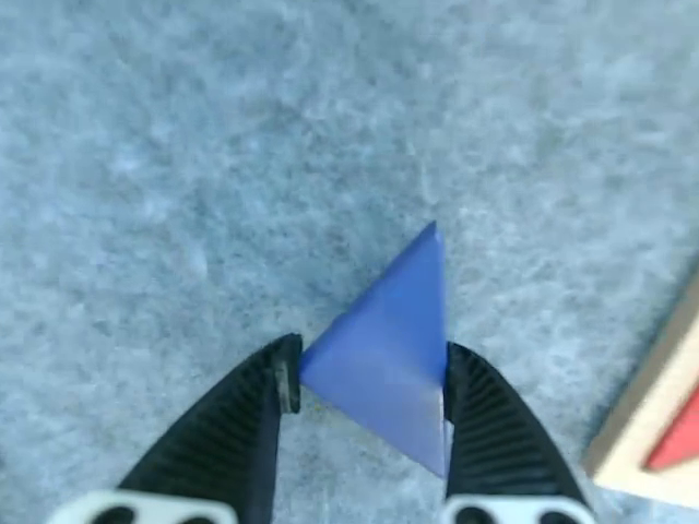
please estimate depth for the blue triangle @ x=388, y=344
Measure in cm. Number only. 11.2
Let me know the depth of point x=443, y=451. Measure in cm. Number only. 12.0
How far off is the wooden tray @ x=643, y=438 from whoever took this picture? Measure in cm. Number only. 13.5
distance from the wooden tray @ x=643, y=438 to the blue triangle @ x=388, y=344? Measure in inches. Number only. 3.2
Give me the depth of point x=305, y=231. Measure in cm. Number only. 12.1
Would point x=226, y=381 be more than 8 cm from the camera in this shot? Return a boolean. true
